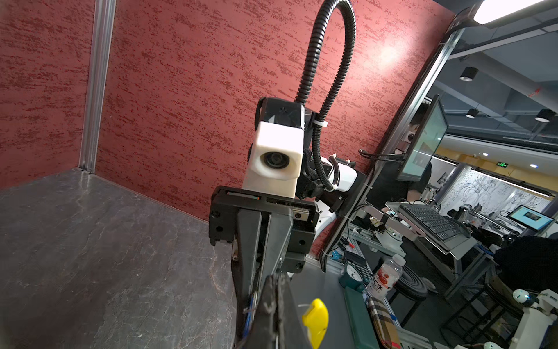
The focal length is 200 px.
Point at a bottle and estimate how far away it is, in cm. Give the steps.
Location: (388, 274)
Edge pixels: (372, 295), (401, 256)
Span in pixels = √((401 - 372)² + (295 - 256)²) = 49 px
True span ≈ 17.5 cm
Distance = focal length · true span / span in pixels = 200 · 17.5 / 49 = 71.4 cm
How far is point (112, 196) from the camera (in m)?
0.676
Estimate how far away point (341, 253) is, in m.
0.962
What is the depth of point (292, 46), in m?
0.638
